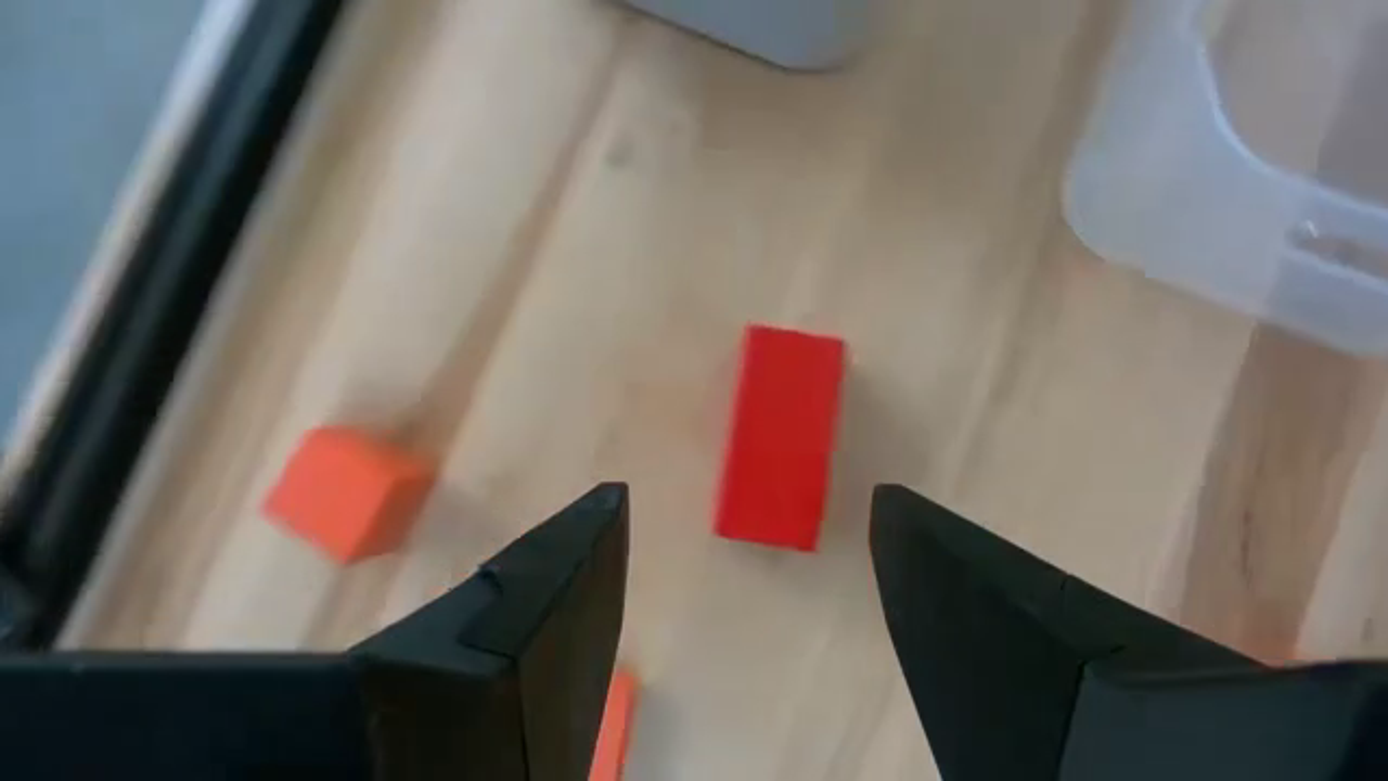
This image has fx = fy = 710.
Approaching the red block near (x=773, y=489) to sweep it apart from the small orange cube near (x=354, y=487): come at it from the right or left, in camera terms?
left

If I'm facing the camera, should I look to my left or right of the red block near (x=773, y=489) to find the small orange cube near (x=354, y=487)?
right

